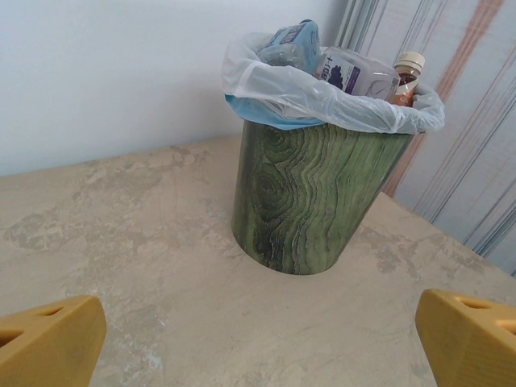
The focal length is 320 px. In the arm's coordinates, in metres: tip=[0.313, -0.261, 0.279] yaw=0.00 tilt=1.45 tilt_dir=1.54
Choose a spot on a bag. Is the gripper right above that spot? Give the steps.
Bag: pixel (322, 101)
Going straight down, the gripper lands: below the image
Offset right in the image ≈ 0.061 m
Offset up in the image ≈ 0.226 m
Image right, in the arm's axes = (cos(yaw), sin(yaw)) = (cos(0.00), sin(0.00)) = (1.000, 0.000)
Image up, in the arm's axes = (-sin(yaw), cos(yaw)) = (0.000, 1.000)
Move = offset right × image right + offset up × image up = 0.061 × (1.000, 0.000) + 0.226 × (0.000, 1.000) = (0.061, 0.226) m
Target = tip + move = (0.313, -0.261) + (0.061, 0.226) = (0.374, -0.035) m
Distance to move = √(0.061² + 0.226²) = 0.234 m
Lined up (within 0.02 m)? 0.234 ≥ 0.02, so no
